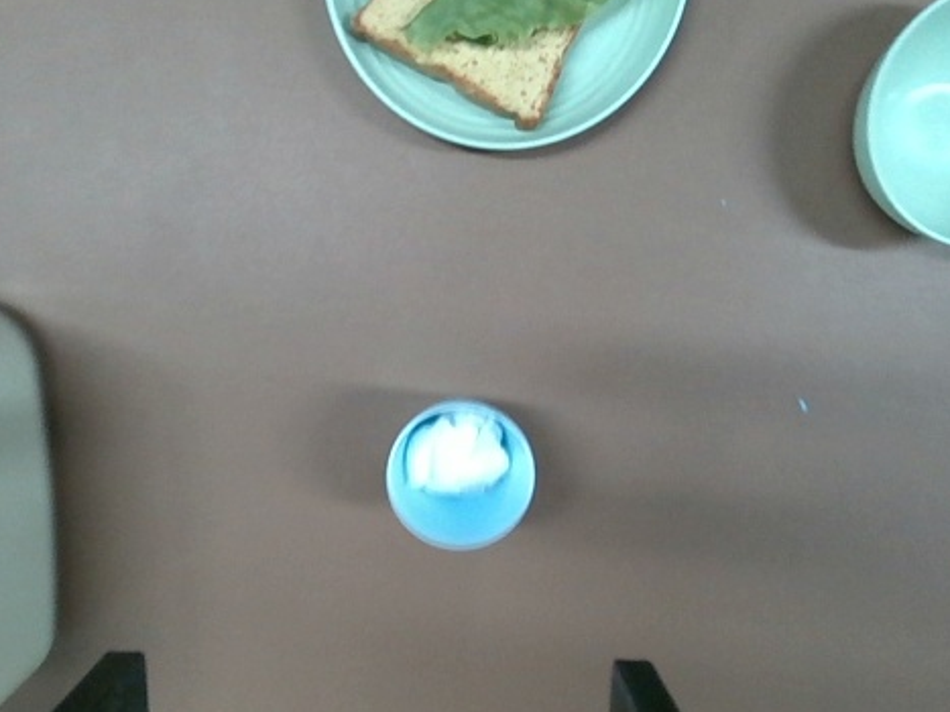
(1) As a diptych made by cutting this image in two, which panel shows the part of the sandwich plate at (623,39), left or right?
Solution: right
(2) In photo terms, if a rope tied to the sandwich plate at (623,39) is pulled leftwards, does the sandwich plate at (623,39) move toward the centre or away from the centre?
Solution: toward the centre
